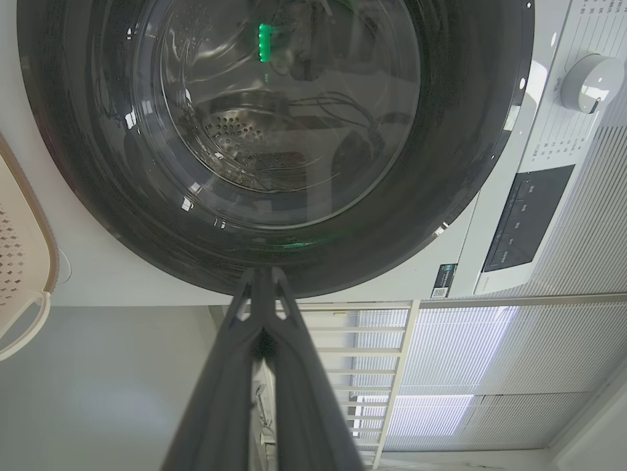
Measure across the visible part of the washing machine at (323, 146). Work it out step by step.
Real size ≈ 63.2 cm
Edges: (47, 146), (587, 146)
Apparent size = 587 − 47 = 540 px
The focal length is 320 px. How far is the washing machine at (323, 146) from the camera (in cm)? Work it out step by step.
Distance = focal length × real size / apparent size = 320 × 63.2 / 540 = 37.5 cm
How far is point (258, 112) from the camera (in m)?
0.39
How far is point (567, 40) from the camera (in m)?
0.30
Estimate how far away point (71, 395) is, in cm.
69.6
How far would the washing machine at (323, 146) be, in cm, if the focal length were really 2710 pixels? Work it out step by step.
Distance = focal length × real size / apparent size = 2710 × 63.2 / 540 = 317.2 cm
